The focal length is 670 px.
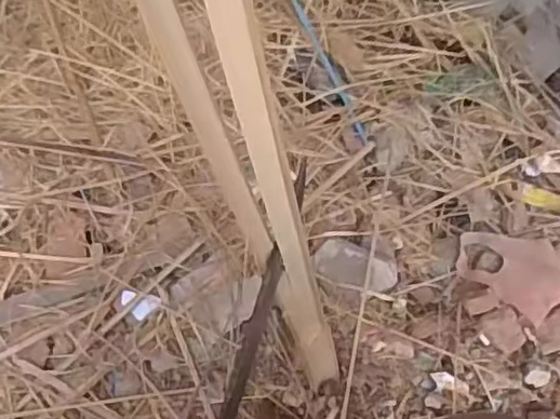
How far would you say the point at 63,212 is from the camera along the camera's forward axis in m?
0.845

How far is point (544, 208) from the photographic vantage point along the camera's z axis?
89.7 centimetres

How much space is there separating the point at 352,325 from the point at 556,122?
385mm

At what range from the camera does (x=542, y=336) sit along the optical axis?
0.832 m

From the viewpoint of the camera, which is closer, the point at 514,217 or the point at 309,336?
the point at 309,336

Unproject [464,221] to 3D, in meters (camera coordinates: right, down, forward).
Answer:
(0.233, 0.020, 0.864)

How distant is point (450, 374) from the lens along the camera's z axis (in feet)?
2.645

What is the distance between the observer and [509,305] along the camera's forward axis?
834 millimetres

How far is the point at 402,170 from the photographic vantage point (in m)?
0.915

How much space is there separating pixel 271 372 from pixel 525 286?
0.334 m

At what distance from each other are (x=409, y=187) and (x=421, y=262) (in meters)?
0.108

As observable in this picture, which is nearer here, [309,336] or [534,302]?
[309,336]

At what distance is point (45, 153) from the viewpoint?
87.1 centimetres

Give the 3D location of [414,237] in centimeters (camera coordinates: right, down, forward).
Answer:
(17.2, 3.9, 86.9)

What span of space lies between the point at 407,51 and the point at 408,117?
0.108m

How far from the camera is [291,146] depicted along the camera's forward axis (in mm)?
904

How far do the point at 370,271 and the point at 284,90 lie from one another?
0.285 meters

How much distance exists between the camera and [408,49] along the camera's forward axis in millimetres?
987

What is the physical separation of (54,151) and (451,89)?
1.773 ft

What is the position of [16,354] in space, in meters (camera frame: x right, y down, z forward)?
(-0.316, 0.175, 0.767)
